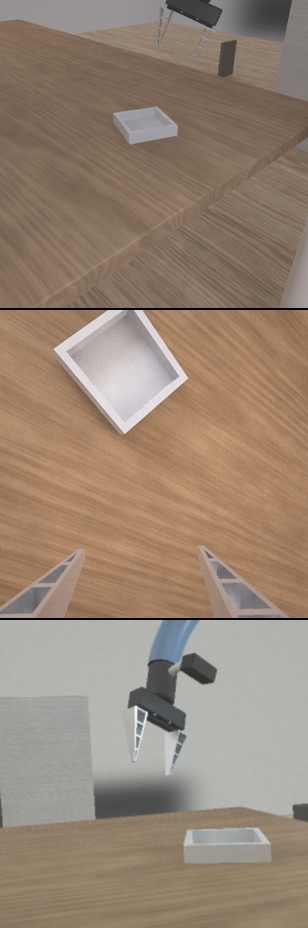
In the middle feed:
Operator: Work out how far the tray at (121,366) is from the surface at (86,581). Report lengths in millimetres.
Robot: Just about 233 mm.
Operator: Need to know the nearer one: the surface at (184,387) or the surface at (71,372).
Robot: That's the surface at (71,372).
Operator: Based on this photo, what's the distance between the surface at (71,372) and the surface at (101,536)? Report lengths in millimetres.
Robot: Roughly 169 mm.
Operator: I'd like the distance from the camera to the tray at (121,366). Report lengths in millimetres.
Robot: It's 231 mm away.
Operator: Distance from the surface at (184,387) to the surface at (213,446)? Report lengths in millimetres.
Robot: It's about 81 mm.
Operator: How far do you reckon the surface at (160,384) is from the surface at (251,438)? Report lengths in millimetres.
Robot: ~146 mm
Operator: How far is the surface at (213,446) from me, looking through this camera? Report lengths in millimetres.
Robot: The camera is 282 mm from the surface at (213,446).
